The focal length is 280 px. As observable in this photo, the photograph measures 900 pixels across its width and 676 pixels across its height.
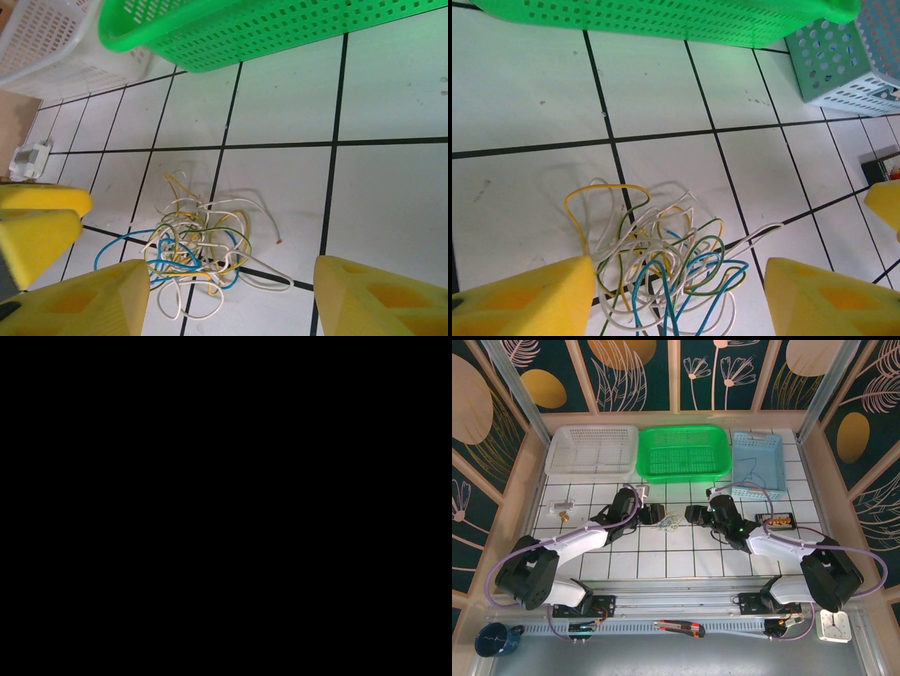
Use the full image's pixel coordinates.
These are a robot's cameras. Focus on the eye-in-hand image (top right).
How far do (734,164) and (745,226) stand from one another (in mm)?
56

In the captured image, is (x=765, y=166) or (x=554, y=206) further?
(x=765, y=166)

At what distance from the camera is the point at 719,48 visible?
294 millimetres

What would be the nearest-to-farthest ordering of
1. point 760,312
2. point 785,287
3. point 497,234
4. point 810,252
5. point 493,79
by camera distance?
point 785,287 → point 497,234 → point 493,79 → point 760,312 → point 810,252

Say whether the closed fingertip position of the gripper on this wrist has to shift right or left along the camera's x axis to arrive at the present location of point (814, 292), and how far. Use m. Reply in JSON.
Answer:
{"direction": "right", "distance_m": 0.033}

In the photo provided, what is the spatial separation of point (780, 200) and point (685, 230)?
117mm

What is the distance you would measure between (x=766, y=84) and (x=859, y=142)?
187 millimetres

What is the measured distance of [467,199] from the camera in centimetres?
14.8

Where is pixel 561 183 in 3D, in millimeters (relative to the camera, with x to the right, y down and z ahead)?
(-71, 9, 175)

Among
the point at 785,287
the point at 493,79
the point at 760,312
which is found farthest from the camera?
the point at 760,312

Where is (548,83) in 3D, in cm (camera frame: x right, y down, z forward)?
(-8.7, -5.9, 18.9)

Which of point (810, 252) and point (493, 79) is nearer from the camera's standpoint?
point (493, 79)

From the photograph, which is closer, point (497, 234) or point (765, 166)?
point (497, 234)

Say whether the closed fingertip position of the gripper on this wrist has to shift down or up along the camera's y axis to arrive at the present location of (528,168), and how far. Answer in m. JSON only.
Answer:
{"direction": "up", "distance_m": 0.035}

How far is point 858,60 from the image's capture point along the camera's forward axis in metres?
0.287

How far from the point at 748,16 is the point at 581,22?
0.137 metres

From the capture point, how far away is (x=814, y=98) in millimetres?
335

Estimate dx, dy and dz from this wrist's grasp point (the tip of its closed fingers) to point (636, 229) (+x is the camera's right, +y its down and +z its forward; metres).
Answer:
(-0.028, 0.007, 0.096)

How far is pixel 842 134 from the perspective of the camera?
1.240 ft

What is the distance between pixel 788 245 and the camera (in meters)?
0.262

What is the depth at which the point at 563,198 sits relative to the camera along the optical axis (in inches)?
6.82

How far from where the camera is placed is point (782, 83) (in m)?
0.337

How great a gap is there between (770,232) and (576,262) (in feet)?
0.690

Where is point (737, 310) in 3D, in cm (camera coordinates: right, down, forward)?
(4.9, 10.9, 21.4)

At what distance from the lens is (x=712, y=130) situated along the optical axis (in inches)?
10.04

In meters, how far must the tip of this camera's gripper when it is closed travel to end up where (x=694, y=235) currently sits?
0.091

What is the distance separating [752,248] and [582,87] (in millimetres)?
190
